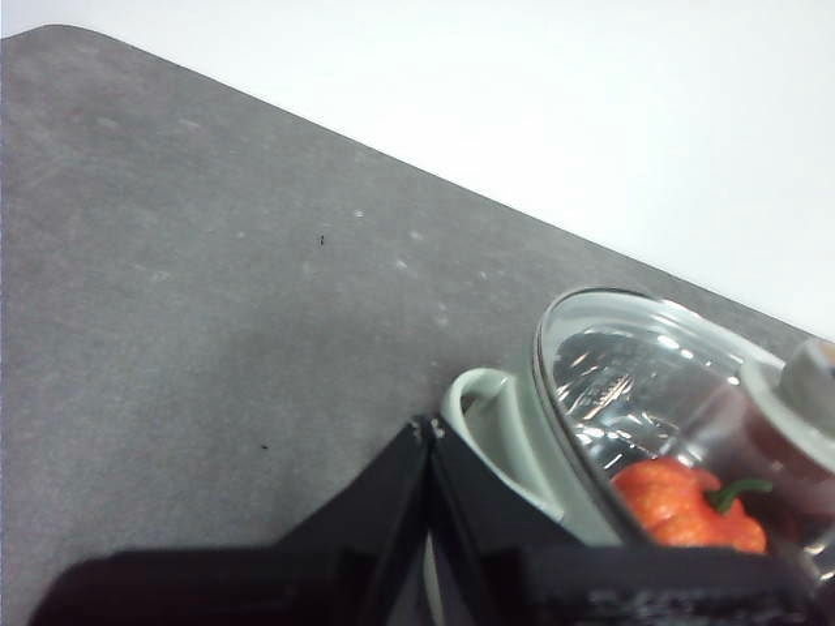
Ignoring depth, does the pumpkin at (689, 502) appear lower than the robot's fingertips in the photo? Yes.
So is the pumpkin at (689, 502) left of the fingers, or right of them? Right.
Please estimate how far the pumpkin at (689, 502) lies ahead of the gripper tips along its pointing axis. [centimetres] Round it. 12 cm.
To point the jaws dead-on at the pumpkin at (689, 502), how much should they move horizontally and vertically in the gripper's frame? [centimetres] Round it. Right 12 cm and down 11 cm.
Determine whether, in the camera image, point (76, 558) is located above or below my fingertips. Below.
